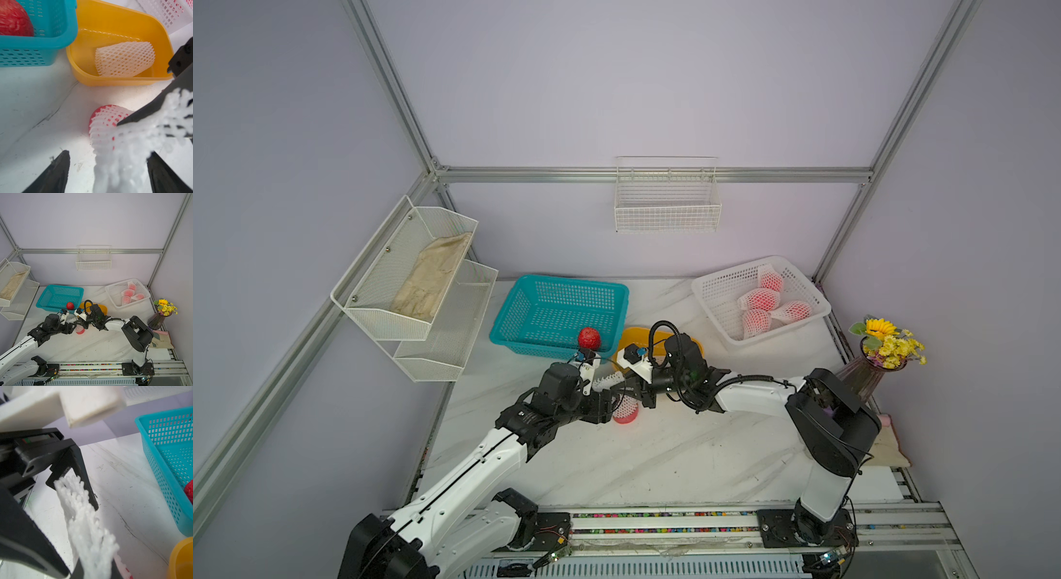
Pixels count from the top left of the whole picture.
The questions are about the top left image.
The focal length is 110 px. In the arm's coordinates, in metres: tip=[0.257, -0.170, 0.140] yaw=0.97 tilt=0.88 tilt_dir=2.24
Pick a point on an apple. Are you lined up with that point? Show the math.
Apple: at (3, 18)
Going straight down, the gripper lands at: (88, 146)
Error right in the picture ≈ -0.142 m
Error up in the picture ≈ 0.165 m
Picture right, in the arm's axes = (cos(yaw), sin(yaw)) = (cos(0.97), sin(0.97)) = (0.565, 0.825)
Picture up, in the arm's axes = (-sin(yaw), cos(yaw)) = (-0.825, 0.565)
Move = error right × picture right + error up × picture up = -0.142 × (0.565, 0.825) + 0.165 × (-0.825, 0.565) = (-0.216, -0.024) m
New position = tip + move = (0.257, -0.170) + (-0.216, -0.024) = (0.041, -0.194) m
Distance to move = √((-0.216)² + (-0.024)²) = 0.217 m
Lined up (within 0.02 m)? 0.217 ≥ 0.02, so no
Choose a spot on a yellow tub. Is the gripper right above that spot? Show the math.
Yellow tub: at (108, 32)
Going straight down, the gripper lands at: (88, 146)
Error right in the picture ≈ 0.032 m
Error up in the picture ≈ 0.259 m
Picture right, in the arm's axes = (cos(yaw), sin(yaw)) = (cos(0.97), sin(0.97)) = (0.565, 0.825)
Picture up, in the arm's axes = (-sin(yaw), cos(yaw)) = (-0.825, 0.565)
Move = error right × picture right + error up × picture up = 0.032 × (0.565, 0.825) + 0.259 × (-0.825, 0.565) = (-0.196, 0.173) m
New position = tip + move = (0.257, -0.170) + (-0.196, 0.173) = (0.061, 0.003) m
Distance to move = √((-0.196)² + 0.173²) = 0.261 m
Lined up (within 0.02 m)? 0.261 ≥ 0.02, so no
